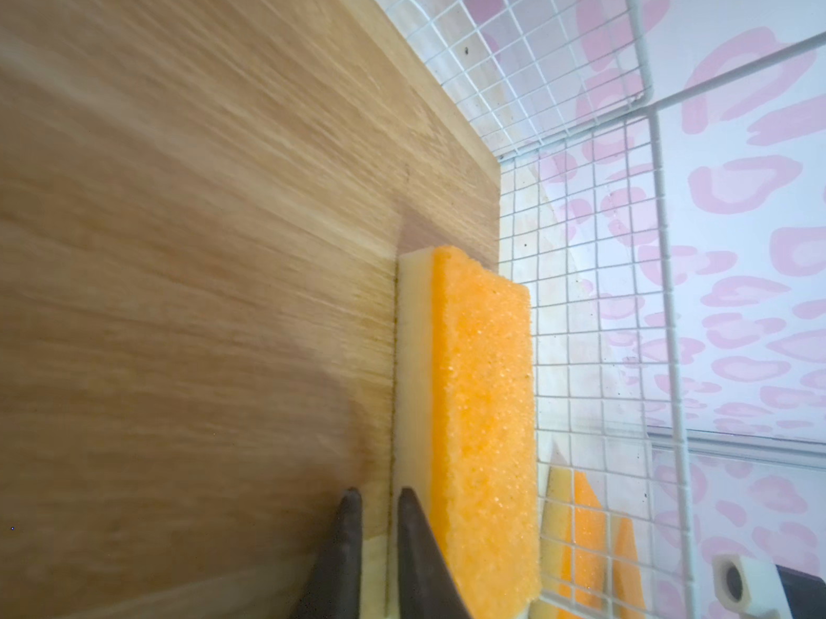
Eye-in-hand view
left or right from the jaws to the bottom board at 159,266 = Left
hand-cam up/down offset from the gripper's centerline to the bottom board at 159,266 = Up: 6 cm
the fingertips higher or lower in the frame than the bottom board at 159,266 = Lower
